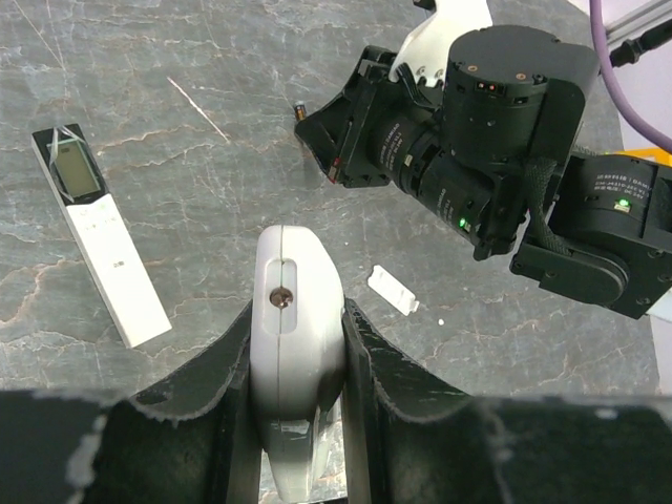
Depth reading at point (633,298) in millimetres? 248 mm
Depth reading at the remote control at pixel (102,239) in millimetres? 282 mm
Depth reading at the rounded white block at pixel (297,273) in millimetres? 102 mm
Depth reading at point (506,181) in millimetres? 250 mm
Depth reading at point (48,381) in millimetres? 273 mm
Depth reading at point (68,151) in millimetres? 281 mm
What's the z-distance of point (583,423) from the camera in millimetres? 35 mm
